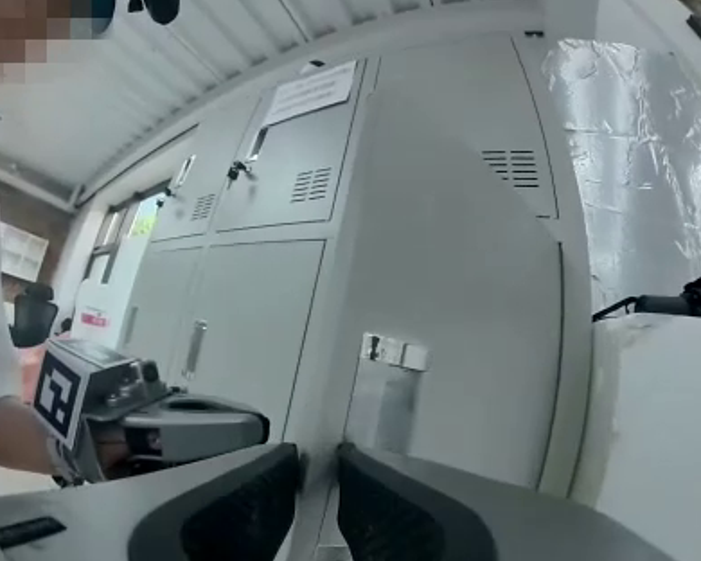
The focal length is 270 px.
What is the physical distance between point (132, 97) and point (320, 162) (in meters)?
2.509

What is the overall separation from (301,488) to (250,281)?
0.362 metres

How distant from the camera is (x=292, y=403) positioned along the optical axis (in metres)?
0.319

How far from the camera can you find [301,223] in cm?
41.4

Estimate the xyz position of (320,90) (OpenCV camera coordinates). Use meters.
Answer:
(-0.055, -0.408, 0.524)

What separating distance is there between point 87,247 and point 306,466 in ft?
14.260

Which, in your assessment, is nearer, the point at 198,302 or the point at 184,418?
the point at 184,418

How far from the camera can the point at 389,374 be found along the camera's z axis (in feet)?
0.406

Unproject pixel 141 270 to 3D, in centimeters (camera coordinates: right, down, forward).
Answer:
(-54.7, -3.7, 59.3)

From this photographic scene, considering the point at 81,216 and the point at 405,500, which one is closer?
the point at 405,500

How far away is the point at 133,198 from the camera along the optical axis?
8.513 feet

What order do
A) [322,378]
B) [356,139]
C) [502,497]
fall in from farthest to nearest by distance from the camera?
[356,139]
[322,378]
[502,497]

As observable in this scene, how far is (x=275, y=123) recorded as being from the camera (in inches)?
21.43

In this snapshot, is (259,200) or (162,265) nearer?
(259,200)

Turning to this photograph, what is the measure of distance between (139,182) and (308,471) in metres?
3.432

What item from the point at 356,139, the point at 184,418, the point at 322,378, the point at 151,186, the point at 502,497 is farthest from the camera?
the point at 151,186

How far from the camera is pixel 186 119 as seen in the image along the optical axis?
1721 mm

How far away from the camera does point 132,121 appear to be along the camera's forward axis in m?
1.893

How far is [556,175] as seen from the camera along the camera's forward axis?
289 mm

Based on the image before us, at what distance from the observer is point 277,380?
33.8cm

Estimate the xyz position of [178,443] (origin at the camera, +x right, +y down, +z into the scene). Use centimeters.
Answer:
(-11.6, 11.1, 14.3)

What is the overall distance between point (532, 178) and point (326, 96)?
423 mm

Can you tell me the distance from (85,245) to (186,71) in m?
2.808
